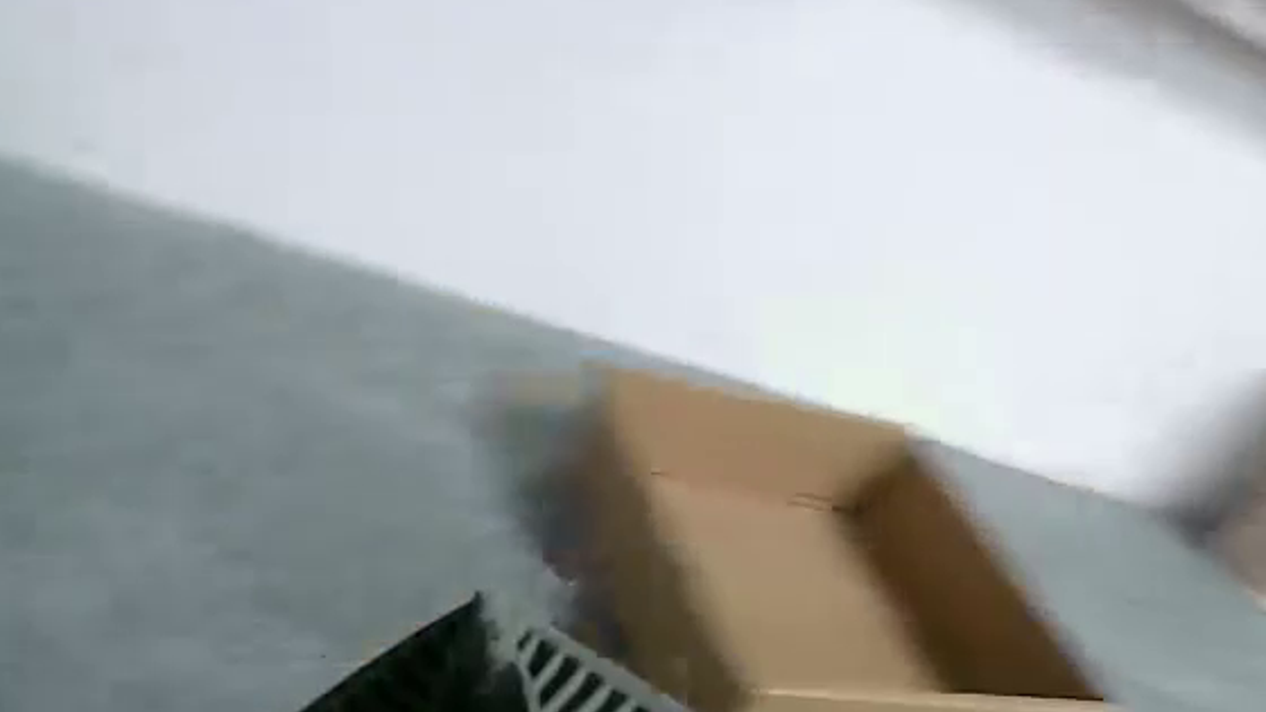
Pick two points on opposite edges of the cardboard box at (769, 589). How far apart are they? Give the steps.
Physical span: about 16.7 cm
Opposite edges: (602, 557), (1063, 647)
Apparent span = sqrt((1063 - 602)^2 + (647 - 557)^2) = 470 px
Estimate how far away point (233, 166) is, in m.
0.443
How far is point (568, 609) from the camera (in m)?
0.342
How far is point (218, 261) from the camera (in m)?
0.415
